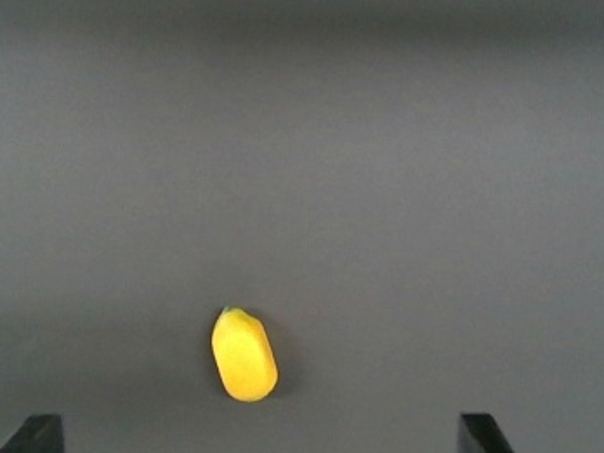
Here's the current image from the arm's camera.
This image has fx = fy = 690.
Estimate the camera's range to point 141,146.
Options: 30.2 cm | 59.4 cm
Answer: 59.4 cm
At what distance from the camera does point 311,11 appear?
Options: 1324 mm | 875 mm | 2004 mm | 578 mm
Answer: 578 mm
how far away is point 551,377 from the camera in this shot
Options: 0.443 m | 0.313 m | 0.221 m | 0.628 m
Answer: 0.628 m
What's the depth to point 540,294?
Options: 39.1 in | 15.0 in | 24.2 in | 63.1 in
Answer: 24.2 in
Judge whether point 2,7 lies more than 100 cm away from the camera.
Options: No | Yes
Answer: No
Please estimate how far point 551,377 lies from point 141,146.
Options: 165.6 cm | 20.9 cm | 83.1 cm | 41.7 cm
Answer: 41.7 cm
